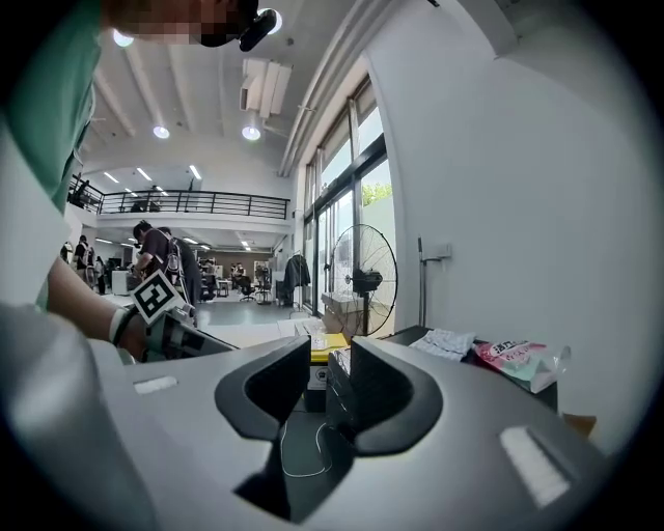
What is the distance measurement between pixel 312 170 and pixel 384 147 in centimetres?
302.8

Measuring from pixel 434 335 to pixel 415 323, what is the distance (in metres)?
0.481

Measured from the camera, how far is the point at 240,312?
3.482m

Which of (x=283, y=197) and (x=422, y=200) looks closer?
(x=422, y=200)

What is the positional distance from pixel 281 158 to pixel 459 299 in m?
6.192

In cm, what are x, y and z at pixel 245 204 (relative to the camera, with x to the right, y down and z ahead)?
(-270.1, -174.7, 449.1)

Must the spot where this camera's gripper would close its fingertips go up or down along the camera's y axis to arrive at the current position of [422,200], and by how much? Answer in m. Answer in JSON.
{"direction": "up", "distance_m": 0.451}

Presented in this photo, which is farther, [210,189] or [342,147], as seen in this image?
[210,189]

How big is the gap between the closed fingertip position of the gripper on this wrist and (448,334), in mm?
637

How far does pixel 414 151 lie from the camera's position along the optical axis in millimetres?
954

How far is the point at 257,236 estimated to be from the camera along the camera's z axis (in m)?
5.239

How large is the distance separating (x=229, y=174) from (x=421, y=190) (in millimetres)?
5687

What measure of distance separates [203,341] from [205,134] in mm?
7253

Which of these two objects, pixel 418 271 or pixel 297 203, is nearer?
pixel 418 271

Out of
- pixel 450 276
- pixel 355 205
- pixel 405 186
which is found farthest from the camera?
pixel 355 205

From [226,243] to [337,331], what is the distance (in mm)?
6161

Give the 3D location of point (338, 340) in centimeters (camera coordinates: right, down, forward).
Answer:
(6.7, 65.1, 117.8)

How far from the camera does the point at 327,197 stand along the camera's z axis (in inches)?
116.10

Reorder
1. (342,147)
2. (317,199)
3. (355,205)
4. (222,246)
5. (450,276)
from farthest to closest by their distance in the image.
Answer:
(222,246)
(317,199)
(342,147)
(355,205)
(450,276)

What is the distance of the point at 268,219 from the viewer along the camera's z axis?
15.770 ft

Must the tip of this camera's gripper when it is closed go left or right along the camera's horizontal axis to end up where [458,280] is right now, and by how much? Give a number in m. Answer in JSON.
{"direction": "right", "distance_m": 0.707}

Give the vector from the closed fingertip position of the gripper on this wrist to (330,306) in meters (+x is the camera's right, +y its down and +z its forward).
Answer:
(0.007, 0.466, 1.592)

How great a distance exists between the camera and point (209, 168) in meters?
4.032

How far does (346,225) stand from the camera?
8.108 feet

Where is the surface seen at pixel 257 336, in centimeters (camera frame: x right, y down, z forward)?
(-117.4, 124.4, 226.2)

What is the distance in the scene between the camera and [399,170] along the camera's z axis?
1098 millimetres

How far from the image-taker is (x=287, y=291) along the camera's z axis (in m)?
3.798
